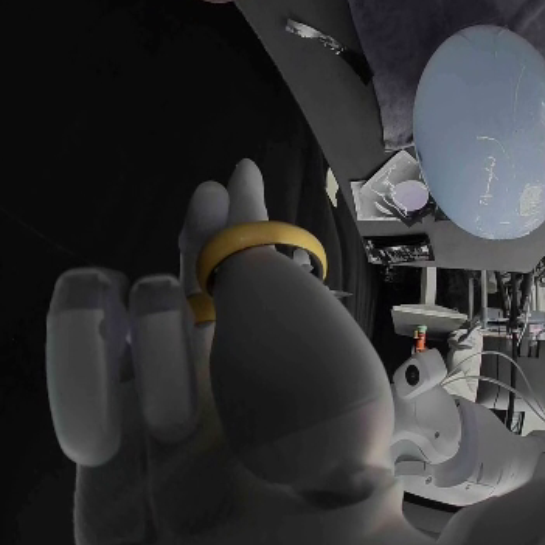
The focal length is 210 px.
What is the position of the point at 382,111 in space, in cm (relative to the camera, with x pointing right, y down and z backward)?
(17.3, -19.3, -25.7)

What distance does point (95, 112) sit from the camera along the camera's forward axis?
10.51 inches

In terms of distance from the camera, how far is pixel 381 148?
0.326 metres

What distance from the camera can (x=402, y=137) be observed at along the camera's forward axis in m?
0.284

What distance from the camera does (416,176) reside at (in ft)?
1.116

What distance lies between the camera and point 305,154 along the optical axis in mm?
917

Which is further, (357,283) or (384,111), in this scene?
(357,283)

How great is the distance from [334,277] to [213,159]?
38.86 inches

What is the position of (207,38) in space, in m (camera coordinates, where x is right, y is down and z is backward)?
(-0.182, -0.550, -0.436)

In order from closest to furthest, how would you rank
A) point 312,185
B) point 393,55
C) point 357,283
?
point 393,55
point 312,185
point 357,283

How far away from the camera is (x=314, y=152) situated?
1.000 meters

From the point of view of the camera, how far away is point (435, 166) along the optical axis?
15.4cm

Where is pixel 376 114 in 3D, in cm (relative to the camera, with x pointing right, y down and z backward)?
(16.9, -19.7, -27.1)

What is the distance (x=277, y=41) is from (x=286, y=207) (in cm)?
60.5

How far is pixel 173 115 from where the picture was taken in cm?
40.4

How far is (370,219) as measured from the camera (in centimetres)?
51.6

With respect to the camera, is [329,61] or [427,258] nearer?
[329,61]

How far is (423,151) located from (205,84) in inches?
21.60

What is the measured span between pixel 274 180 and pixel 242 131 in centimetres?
19.7

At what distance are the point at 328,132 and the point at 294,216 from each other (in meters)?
0.535

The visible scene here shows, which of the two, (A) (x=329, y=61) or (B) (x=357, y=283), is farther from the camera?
(B) (x=357, y=283)

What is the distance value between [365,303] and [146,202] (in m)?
2.119

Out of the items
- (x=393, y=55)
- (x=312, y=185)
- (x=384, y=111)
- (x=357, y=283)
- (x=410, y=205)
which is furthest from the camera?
(x=357, y=283)
